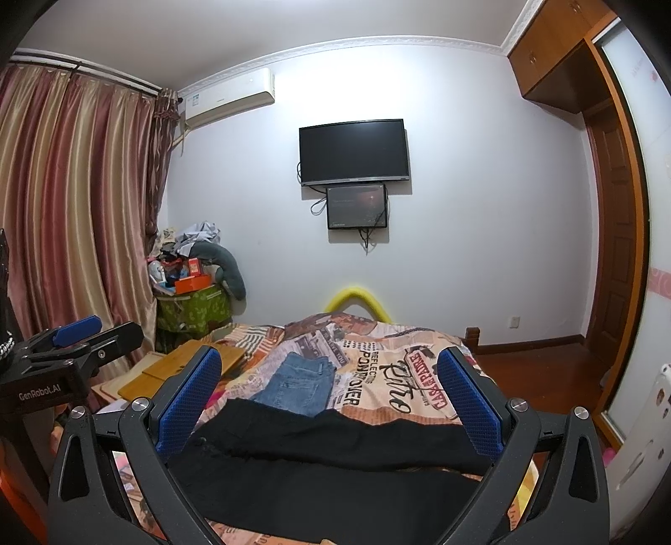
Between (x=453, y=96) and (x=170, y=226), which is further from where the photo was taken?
(x=170, y=226)

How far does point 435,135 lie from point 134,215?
2.323 metres

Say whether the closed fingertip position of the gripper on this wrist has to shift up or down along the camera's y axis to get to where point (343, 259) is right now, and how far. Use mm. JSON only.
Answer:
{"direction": "up", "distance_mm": 165}

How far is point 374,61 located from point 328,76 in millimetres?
379

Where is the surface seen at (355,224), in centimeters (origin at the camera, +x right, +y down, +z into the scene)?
(17.9, -34.9, 167.4)

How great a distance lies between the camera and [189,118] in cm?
170.3

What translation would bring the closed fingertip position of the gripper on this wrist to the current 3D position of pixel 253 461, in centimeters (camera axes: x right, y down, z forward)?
(-14.3, 31.5, 26.1)

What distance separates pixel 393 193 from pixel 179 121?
2093 millimetres

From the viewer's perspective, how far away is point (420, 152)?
154.9 cm

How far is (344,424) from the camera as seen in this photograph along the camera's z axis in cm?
49.8

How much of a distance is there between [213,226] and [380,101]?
1.604m

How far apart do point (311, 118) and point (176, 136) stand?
4.440 ft

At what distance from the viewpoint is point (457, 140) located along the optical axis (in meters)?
1.468

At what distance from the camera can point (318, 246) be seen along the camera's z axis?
6.003ft

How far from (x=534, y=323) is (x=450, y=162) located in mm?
1424

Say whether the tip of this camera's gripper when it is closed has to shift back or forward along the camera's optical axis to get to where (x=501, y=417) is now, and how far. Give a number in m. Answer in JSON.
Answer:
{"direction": "back", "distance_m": 0.065}

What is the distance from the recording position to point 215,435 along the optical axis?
47.2 cm

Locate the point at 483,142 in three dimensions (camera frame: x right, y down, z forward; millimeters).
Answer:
(1116, -970, 1425)

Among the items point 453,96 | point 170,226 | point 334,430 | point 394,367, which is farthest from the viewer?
point 170,226

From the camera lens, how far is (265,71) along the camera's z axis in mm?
1489

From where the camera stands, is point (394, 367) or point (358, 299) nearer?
point (394, 367)

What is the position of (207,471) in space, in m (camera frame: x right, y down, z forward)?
(-0.229, 0.369, 0.350)

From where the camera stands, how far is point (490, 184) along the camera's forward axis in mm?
1480

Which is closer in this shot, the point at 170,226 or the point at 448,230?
the point at 448,230

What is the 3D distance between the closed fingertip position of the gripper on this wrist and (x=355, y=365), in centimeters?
76.9

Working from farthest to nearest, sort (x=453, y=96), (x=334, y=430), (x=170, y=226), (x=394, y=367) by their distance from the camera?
(x=170, y=226), (x=453, y=96), (x=394, y=367), (x=334, y=430)

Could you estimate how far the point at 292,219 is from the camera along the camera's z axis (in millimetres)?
1830
